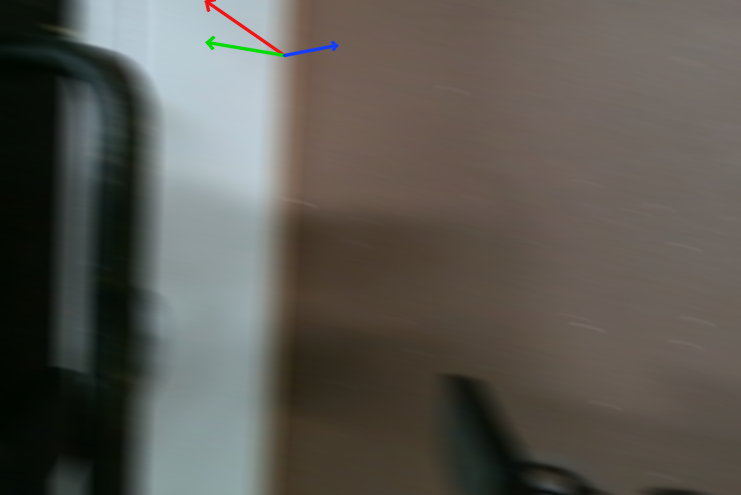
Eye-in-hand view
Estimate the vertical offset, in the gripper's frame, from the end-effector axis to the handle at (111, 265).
4.7 cm up
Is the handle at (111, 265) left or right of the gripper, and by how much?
2.8 cm left
